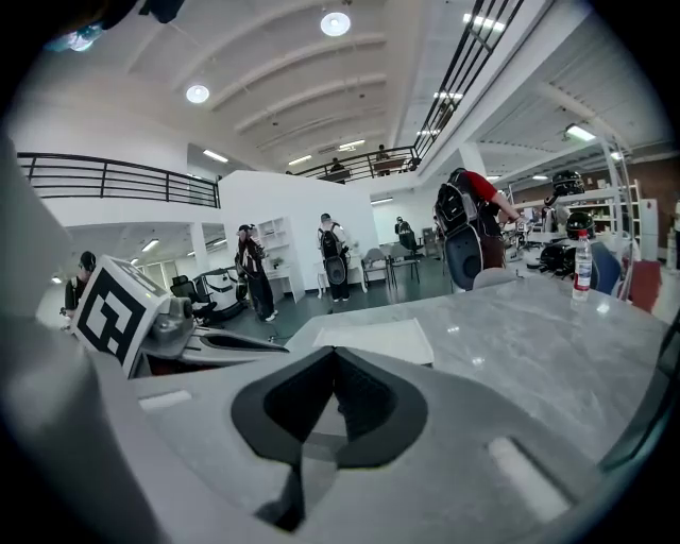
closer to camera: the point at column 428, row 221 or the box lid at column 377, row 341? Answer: the box lid at column 377, row 341
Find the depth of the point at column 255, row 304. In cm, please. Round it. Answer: roughly 239 cm
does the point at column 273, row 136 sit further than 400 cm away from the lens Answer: yes
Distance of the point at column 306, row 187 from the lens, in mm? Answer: roughly 3330 mm
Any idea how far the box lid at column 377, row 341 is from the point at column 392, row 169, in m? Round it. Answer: roughly 5.70 m
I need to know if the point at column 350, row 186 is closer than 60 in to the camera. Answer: no
